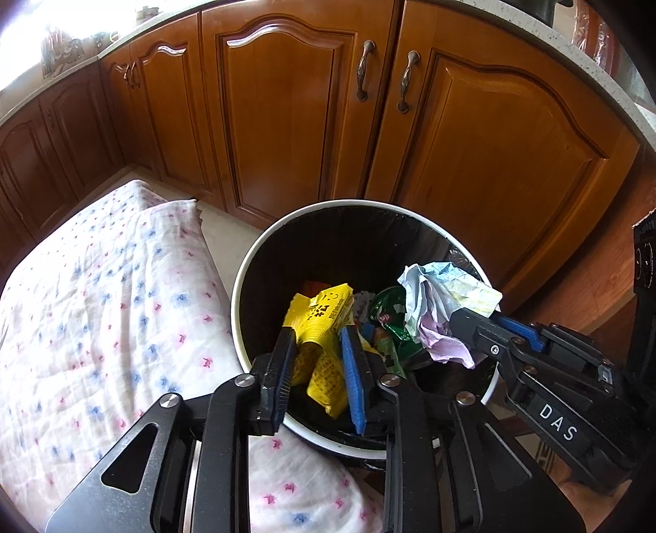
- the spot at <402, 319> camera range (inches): 9
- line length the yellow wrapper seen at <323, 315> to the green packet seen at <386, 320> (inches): 4
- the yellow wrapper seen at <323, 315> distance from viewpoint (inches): 5
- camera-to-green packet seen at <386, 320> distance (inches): 9
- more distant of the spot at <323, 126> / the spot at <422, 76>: spot at <323, 126>
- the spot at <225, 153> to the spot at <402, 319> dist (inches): 25
